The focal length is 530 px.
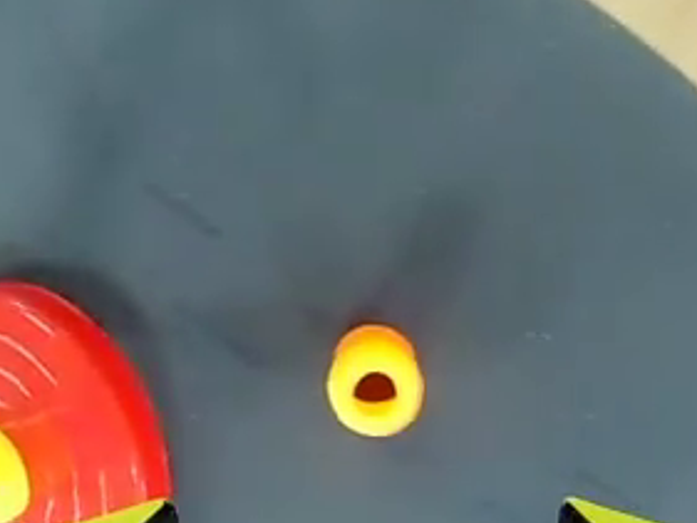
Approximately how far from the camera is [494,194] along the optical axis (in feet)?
0.69

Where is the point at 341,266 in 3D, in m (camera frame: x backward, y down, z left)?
(-0.213, 0.002, 0.003)

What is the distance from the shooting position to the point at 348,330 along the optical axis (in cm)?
21.1

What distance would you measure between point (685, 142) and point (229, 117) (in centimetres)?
20.9

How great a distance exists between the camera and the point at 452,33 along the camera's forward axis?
0.21 m

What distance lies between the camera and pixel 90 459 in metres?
0.19

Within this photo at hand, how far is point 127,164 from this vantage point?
219mm

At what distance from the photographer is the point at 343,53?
21.7 centimetres

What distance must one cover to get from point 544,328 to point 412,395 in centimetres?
8.0

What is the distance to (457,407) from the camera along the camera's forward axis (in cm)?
20.8

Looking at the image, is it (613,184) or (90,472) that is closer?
(90,472)

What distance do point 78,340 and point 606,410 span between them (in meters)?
0.23

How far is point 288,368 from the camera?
0.21 metres

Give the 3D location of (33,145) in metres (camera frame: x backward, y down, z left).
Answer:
(-0.222, -0.062, 0.155)

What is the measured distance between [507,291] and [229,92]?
0.15m

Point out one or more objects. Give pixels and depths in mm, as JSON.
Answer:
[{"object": "orange cylinder", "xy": [373, 380], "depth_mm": 163}]

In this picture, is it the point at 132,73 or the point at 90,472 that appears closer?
the point at 90,472
